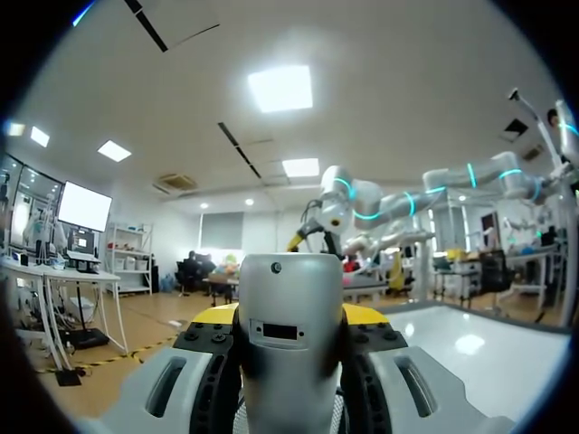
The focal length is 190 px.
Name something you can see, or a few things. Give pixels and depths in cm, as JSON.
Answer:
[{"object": "probe", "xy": [289, 295], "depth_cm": 7.5}]

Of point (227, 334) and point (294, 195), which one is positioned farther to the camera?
point (294, 195)

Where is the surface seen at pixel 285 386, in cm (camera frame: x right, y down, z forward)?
(-0.4, 7.7, 6.6)

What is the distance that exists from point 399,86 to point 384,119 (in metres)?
0.609

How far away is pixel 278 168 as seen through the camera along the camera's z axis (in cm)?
343.7

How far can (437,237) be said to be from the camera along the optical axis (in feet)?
14.192

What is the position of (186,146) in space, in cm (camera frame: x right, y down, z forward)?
(-165.1, -119.9, 245.1)

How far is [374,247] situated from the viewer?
1611 millimetres

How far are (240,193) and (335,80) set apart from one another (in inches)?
131.17

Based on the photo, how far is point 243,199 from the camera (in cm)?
461.9

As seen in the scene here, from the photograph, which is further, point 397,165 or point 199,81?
point 397,165

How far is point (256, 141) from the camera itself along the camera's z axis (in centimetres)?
256.6

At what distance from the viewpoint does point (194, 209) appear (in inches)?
201.04

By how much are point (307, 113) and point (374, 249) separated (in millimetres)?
1708

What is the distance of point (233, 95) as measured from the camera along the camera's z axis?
5.451 ft

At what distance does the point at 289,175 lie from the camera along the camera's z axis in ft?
12.079

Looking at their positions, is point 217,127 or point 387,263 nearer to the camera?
point 217,127

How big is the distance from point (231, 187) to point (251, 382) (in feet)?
14.652
